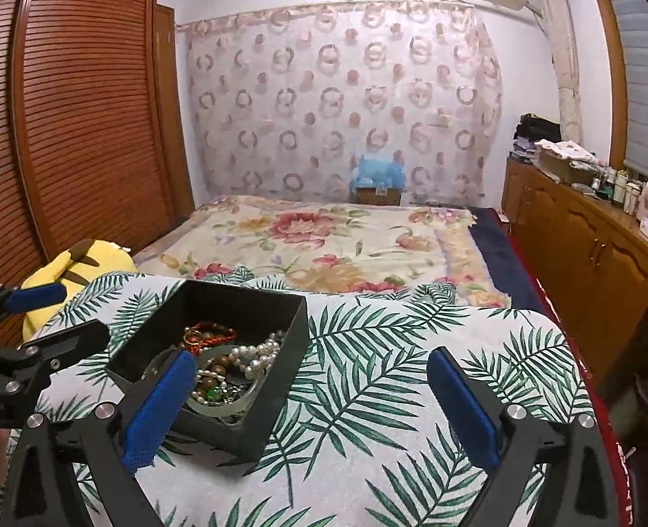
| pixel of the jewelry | (229, 367) |
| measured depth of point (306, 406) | 20.5 centimetres |
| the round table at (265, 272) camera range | not in the image |
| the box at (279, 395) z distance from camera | 19.3 centimetres |
